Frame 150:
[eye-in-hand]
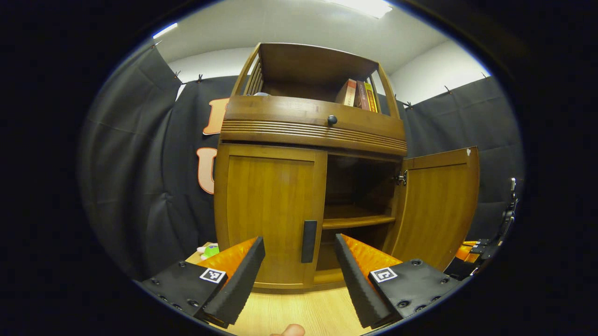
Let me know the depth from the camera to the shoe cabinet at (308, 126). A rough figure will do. Depth: 370 mm.
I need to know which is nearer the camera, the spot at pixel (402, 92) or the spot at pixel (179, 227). It's the spot at pixel (179, 227).
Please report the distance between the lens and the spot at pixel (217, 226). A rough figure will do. Around 319 mm.
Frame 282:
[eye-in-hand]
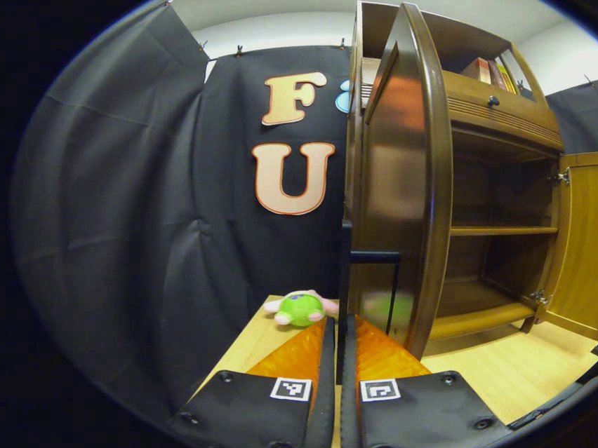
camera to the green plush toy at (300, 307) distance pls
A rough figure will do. Somewhere near 638 mm.
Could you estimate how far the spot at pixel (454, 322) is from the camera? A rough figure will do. 443 mm.
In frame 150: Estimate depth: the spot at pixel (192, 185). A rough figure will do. The depth is 815 mm.
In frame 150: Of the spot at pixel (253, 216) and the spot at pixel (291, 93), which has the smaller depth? The spot at pixel (253, 216) sits closer.
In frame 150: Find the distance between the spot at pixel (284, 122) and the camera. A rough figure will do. Depth: 363 mm.
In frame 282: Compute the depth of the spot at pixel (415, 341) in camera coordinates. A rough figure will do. Depth: 113 mm.
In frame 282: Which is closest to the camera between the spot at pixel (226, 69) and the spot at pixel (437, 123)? The spot at pixel (437, 123) is nearer the lens.
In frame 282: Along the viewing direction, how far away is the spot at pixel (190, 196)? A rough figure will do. Estimated at 822 mm.
